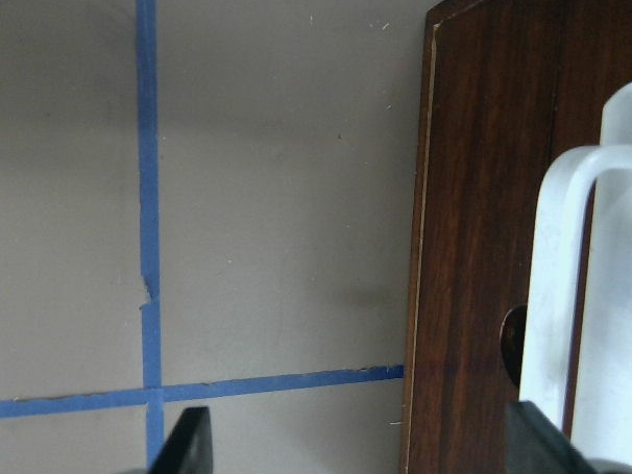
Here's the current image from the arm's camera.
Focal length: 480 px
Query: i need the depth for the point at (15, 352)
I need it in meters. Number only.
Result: 0.255
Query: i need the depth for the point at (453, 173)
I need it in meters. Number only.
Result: 0.265
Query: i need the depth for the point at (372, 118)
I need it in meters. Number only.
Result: 0.297
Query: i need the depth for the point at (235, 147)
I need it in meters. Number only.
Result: 0.274
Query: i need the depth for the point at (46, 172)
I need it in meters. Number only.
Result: 0.248
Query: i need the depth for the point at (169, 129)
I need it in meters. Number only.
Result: 0.263
